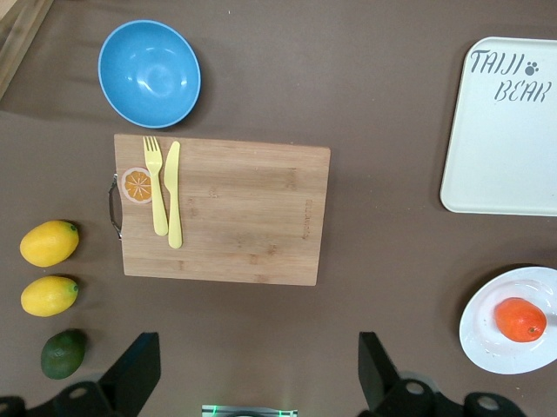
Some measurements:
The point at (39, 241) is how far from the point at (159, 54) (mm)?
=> about 331 mm
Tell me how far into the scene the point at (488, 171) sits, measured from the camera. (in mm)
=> about 543 mm
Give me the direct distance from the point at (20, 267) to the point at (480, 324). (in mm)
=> about 828 mm
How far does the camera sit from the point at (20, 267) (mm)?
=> about 572 mm
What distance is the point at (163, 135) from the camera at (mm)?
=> about 516 mm
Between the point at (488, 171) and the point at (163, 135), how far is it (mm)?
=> about 521 mm
